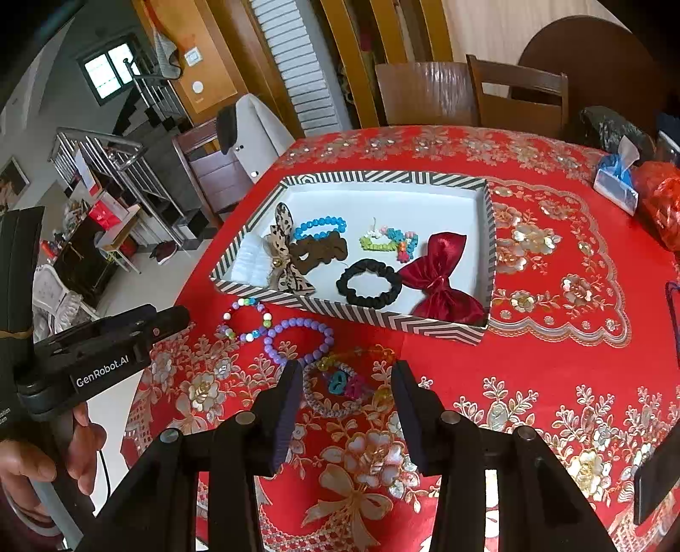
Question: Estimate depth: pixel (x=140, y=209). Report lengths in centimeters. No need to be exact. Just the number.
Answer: 174

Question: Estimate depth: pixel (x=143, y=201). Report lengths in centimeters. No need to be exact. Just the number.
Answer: 156

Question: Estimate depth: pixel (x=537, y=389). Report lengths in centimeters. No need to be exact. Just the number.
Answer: 18

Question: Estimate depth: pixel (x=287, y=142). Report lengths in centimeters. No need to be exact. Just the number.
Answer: 82

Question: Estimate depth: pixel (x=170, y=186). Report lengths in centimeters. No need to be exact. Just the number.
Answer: 173

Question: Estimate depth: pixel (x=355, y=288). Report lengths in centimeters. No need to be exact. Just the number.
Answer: 29

